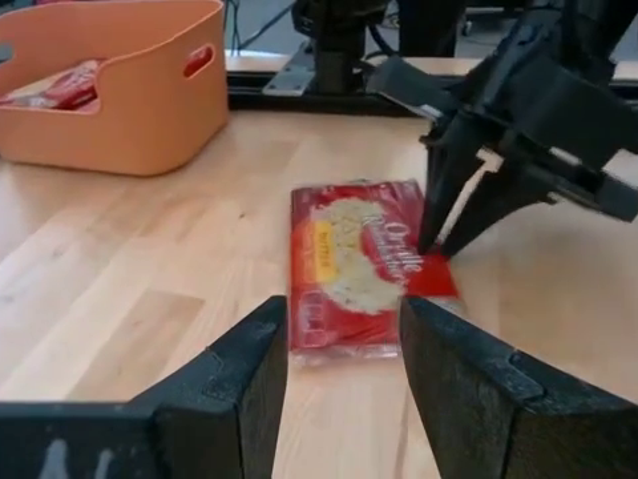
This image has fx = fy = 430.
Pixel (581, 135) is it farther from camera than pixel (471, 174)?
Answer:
No
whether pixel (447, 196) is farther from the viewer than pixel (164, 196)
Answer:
No
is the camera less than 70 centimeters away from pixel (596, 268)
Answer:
Yes
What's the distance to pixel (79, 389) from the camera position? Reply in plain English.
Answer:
Maybe 24.7 centimeters.
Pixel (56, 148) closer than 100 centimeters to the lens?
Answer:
Yes
